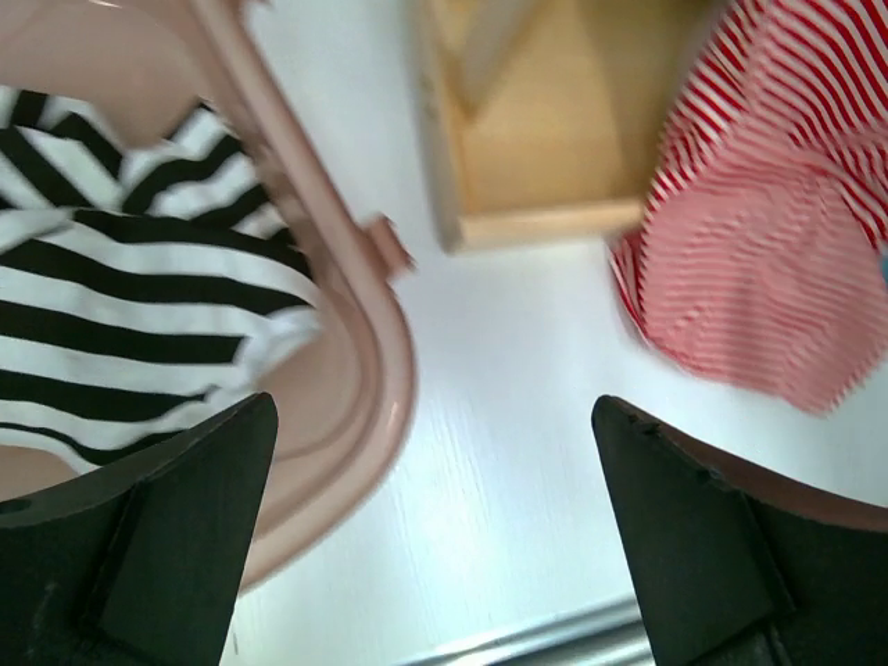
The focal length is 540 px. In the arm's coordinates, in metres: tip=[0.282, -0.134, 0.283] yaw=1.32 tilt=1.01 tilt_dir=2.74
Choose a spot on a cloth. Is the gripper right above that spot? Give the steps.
Cloth: pixel (747, 274)
Where the gripper would land: (368, 405)
Gap right in the image ≈ 0.329 m
Gap up in the image ≈ 0.117 m
Image right, in the arm's axes = (cos(yaw), sin(yaw)) = (cos(1.32), sin(1.32)) = (0.248, 0.969)
Image up, in the arm's axes = (-sin(yaw), cos(yaw)) = (-0.969, 0.248)
Move = gap right · image right + gap up · image up = 0.329 · (0.248, 0.969) + 0.117 · (-0.969, 0.248) = (-0.032, 0.348) m
New position = tip + move = (0.282, -0.134) + (-0.032, 0.348) = (0.250, 0.214) m
Distance to move = √((-0.032)² + 0.348²) = 0.349 m
Lined up (within 0.02 m)? 0.349 ≥ 0.02, so no
